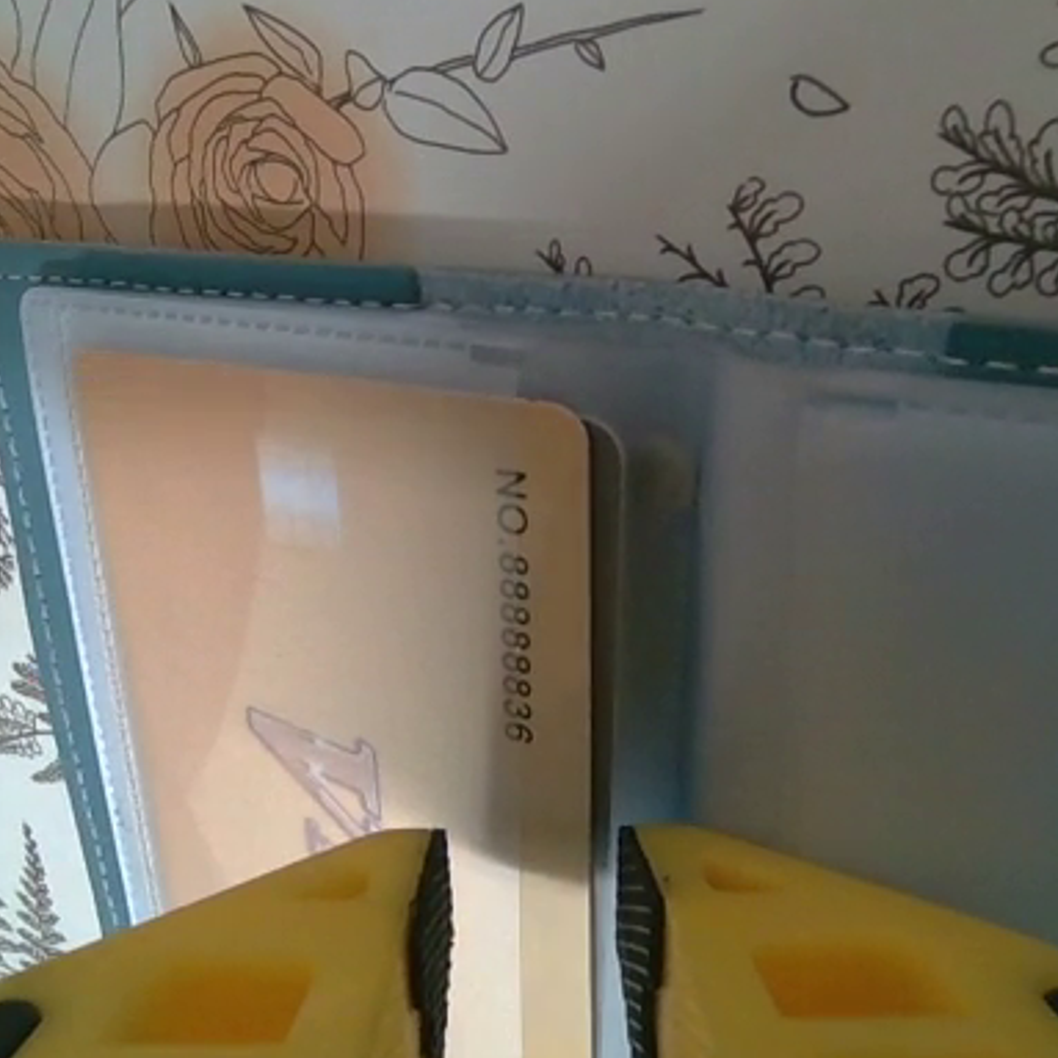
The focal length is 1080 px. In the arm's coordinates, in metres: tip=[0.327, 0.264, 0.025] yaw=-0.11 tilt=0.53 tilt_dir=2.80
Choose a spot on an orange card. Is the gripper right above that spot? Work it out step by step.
Orange card: at (324, 658)
Spot straight below the gripper: (545, 862)
Offset right in the picture ≈ -0.023 m
Offset up in the picture ≈ 0.015 m
Picture right, in the arm's axes = (cos(yaw), sin(yaw)) = (cos(-0.11), sin(-0.11)) = (0.994, -0.110)
Picture up, in the arm's axes = (-sin(yaw), cos(yaw)) = (0.110, 0.994)
Move = offset right * picture right + offset up * picture up = -0.023 * (0.994, -0.110) + 0.015 * (0.110, 0.994) = (-0.021, 0.017) m
New position = tip + move = (0.327, 0.264) + (-0.021, 0.017) = (0.306, 0.281) m
Distance to move = sqrt((-0.021)^2 + 0.017^2) = 0.027 m
Lined up (within 0.02 m)? 0.027 >= 0.02, so no
